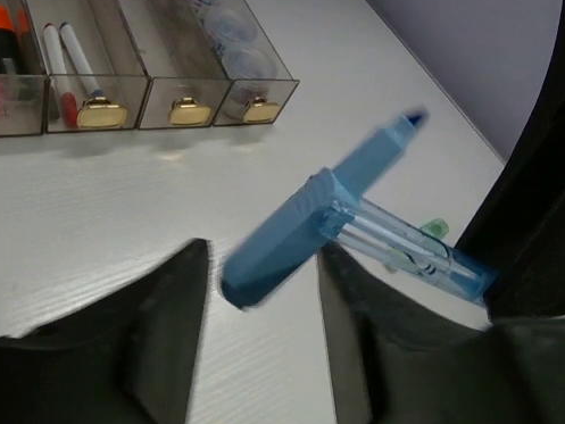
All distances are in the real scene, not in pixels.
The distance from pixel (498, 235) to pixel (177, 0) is 442 mm.
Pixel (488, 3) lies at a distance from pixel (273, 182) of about 519 mm.
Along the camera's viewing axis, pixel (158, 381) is 84 mm out.
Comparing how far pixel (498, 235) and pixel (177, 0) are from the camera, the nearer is pixel (498, 235).
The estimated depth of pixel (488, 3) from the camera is 701 mm.
